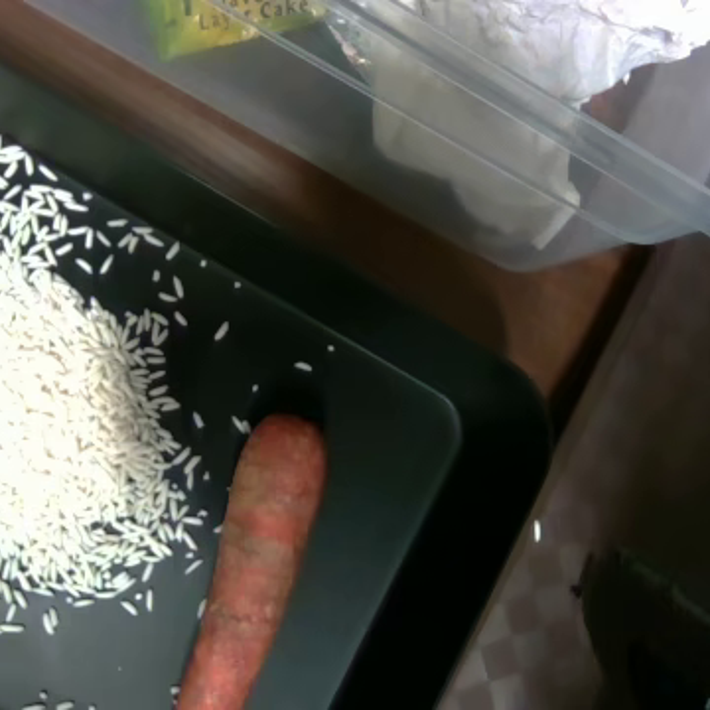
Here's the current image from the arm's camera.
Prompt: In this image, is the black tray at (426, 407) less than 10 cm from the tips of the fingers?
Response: nope

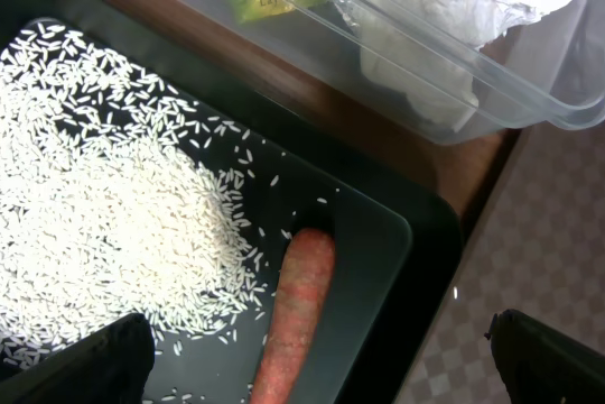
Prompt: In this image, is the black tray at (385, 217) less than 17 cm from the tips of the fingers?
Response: yep

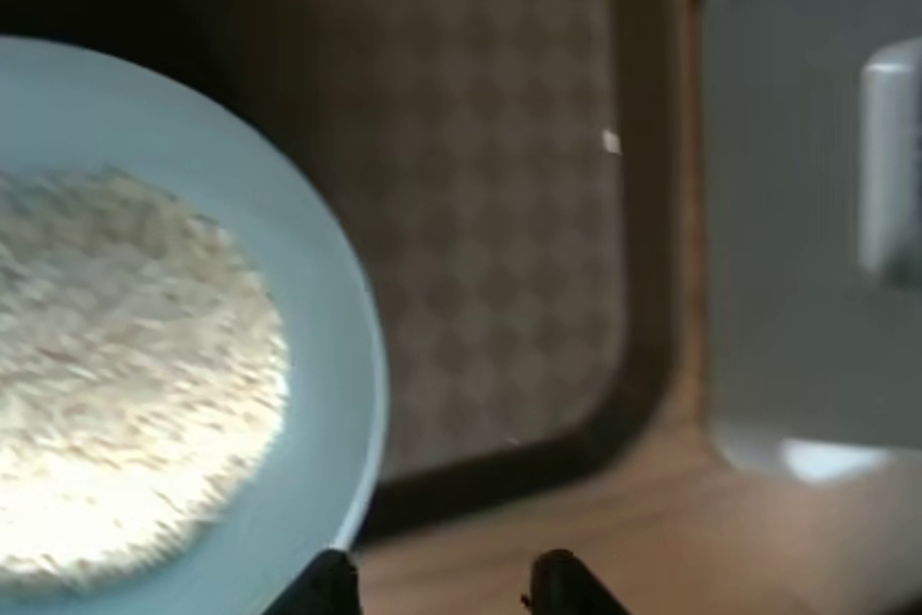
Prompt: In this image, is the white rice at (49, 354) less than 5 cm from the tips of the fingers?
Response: nope

